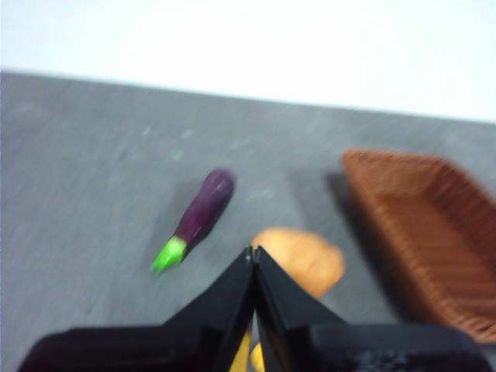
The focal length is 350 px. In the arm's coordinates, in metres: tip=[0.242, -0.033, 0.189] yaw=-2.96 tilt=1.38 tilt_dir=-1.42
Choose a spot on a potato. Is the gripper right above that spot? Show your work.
Potato: pixel (303, 260)
Where the gripper would land: below the picture
Gap right in the picture ~ 0.069 m
Gap up in the picture ~ 0.140 m
Picture right, in the arm's axes = (cos(yaw), sin(yaw)) = (cos(-2.96), sin(-2.96)) = (-0.984, -0.181)
Picture up, in the arm's axes = (-sin(yaw), cos(yaw)) = (0.181, -0.984)
Move = gap right * picture right + gap up * picture up = 0.069 * (-0.984, -0.181) + 0.140 * (0.181, -0.984) = (-0.043, -0.150) m
Goal = tip + move = (0.242, -0.033) + (-0.043, -0.150) = (0.199, -0.183) m
Distance to move = sqrt((-0.043)**2 + (-0.150)**2) = 0.156 m
Lined up (within 0.02 m)? 0.156 >= 0.02, so no
